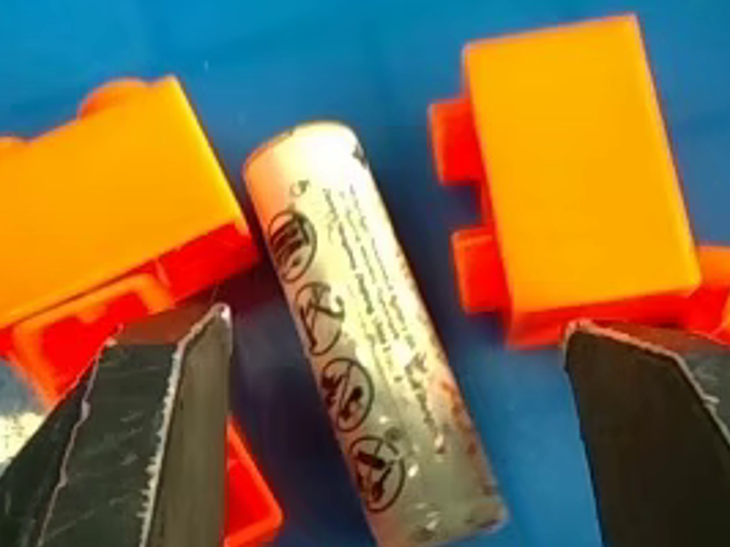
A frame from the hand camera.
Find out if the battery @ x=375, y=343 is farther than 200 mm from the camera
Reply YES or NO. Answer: NO
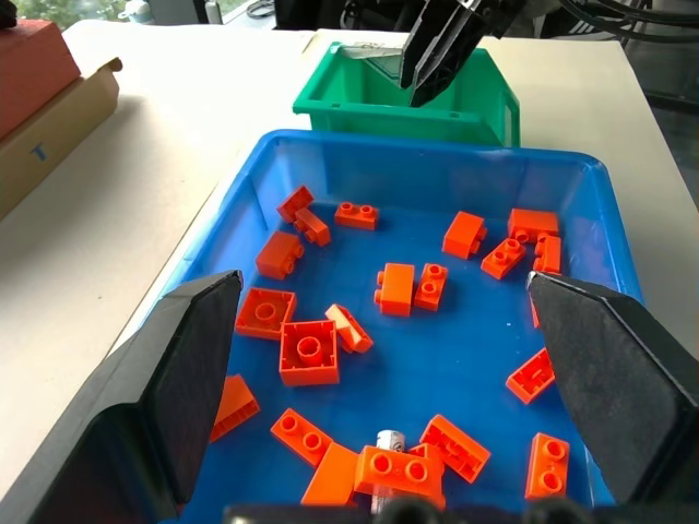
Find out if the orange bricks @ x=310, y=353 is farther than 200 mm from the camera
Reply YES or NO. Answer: YES
